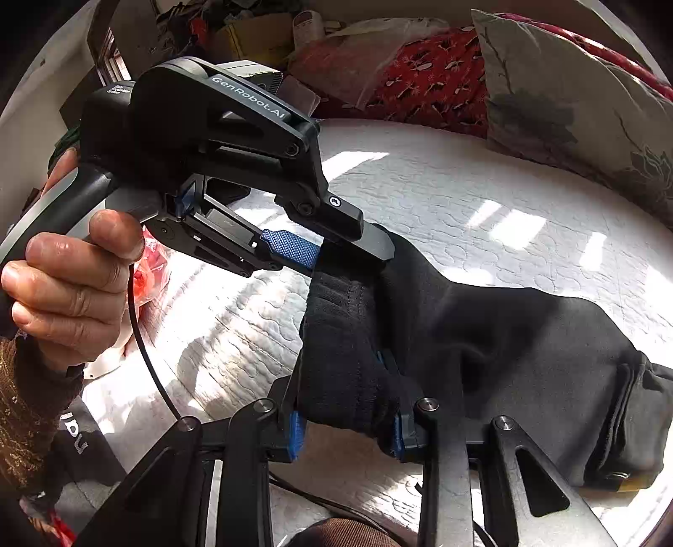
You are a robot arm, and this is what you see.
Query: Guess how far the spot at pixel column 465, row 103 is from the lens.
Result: 382 millimetres
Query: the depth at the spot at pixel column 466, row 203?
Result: 254 millimetres
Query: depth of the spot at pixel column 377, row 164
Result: 338 millimetres
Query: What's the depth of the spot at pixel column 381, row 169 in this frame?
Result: 325 millimetres
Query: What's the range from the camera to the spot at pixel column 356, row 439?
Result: 156 millimetres
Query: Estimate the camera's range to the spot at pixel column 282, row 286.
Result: 231 millimetres
